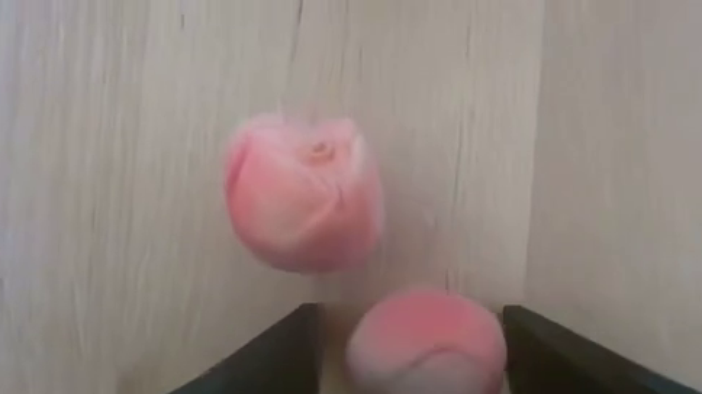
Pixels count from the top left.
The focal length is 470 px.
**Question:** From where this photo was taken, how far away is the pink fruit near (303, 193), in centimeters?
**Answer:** Approximately 8 cm

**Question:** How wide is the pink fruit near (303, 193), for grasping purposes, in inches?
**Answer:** Approximately 1 in

